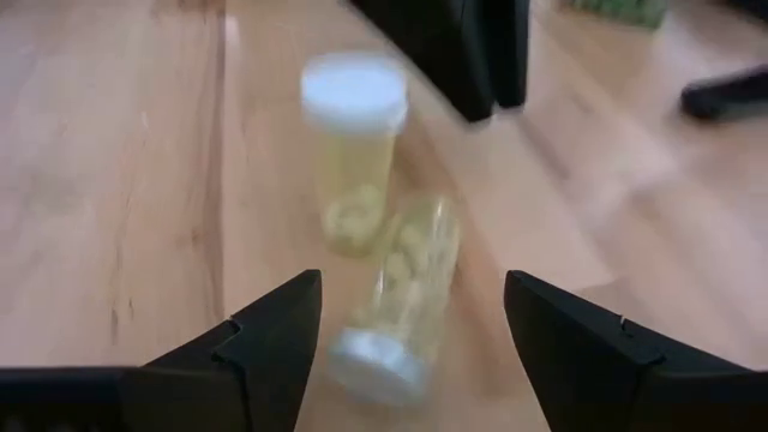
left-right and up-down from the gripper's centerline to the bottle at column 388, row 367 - 0.9 cm to the left and 1.1 cm down
